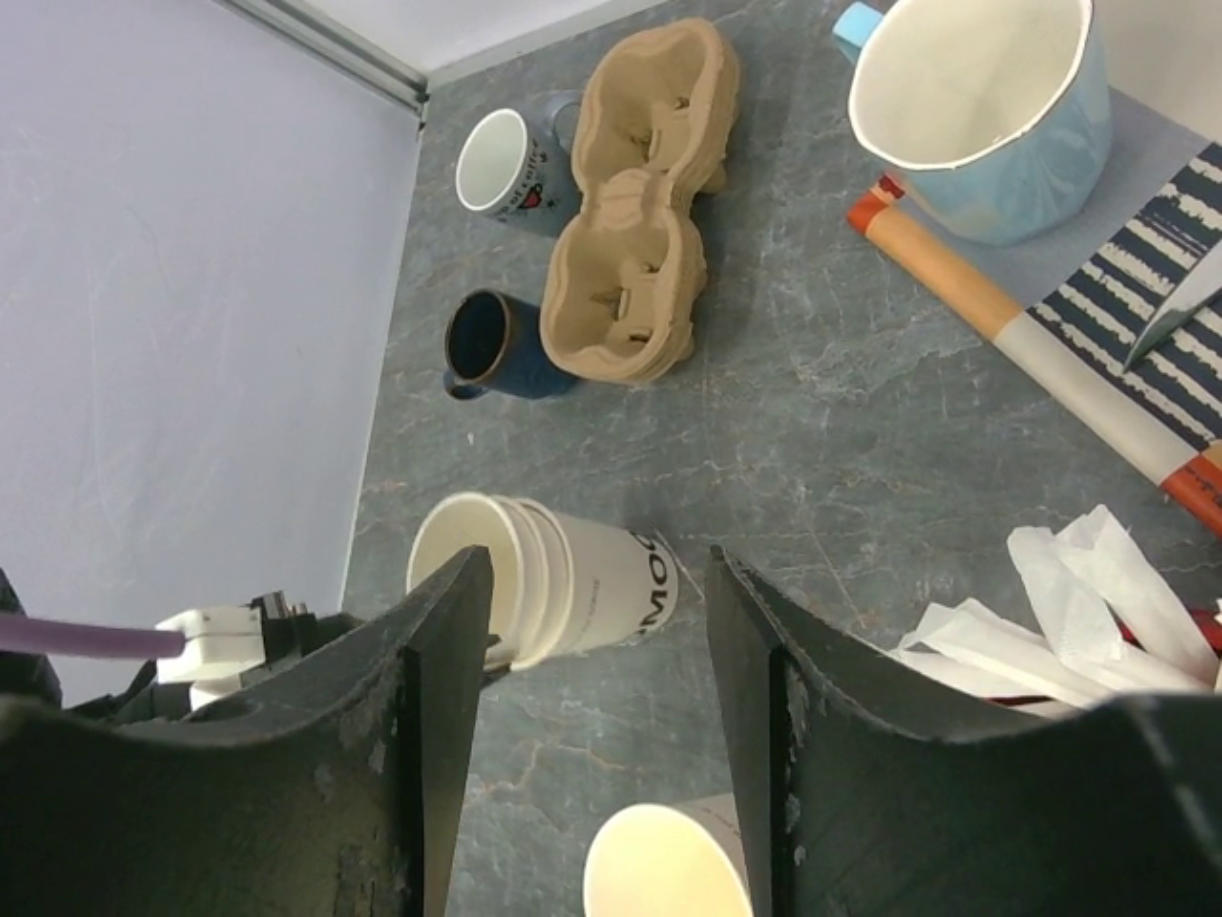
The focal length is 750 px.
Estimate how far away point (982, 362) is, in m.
0.360
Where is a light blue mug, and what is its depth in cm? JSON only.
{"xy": [978, 96], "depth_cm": 33.2}
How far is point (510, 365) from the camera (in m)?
0.480
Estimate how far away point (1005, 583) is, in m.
0.342
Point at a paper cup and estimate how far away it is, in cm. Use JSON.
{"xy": [659, 860], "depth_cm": 34.9}
